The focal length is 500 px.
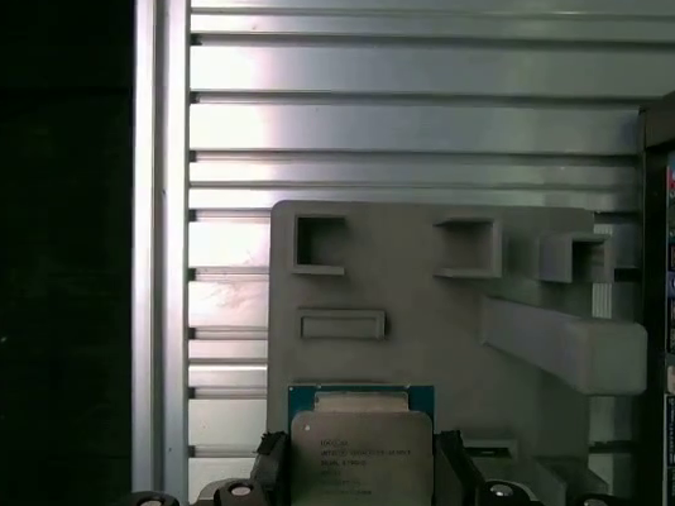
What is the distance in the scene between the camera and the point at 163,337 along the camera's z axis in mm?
336

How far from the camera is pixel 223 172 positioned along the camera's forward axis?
0.338m

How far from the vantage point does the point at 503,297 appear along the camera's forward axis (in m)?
0.328

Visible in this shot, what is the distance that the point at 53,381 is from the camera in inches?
45.01

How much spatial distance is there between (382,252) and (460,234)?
0.175 ft

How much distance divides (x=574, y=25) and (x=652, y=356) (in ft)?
0.753

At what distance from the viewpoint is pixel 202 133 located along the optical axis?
33.7cm

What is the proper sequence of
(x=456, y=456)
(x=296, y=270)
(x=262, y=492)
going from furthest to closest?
1. (x=296, y=270)
2. (x=456, y=456)
3. (x=262, y=492)

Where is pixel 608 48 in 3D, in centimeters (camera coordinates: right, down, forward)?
(18.8, -14.1, 34.6)

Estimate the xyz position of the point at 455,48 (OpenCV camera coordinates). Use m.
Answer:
(0.081, -0.140, 0.343)

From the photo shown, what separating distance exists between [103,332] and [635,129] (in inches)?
44.37

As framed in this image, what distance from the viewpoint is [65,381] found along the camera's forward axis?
1.144 meters

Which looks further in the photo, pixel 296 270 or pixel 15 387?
pixel 15 387

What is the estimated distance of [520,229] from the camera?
337 millimetres

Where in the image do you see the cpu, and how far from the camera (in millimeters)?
[358,457], 149 millimeters

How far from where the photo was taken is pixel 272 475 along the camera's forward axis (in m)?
0.125

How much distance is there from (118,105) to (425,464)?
1199 mm

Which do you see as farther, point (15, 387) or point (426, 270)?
point (15, 387)
